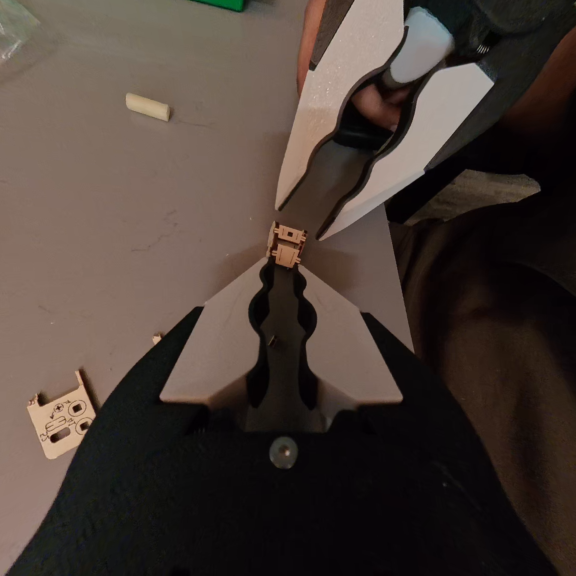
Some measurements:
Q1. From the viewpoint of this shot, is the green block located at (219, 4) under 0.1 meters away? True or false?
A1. False.

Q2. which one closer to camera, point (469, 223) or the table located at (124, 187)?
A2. table located at (124, 187)

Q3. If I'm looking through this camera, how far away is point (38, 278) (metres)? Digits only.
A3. 0.127

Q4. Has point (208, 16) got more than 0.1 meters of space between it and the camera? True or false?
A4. True.

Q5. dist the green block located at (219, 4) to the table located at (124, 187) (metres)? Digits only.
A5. 0.201

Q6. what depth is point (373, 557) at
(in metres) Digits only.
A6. 0.038

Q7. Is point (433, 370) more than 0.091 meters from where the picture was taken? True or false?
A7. True.

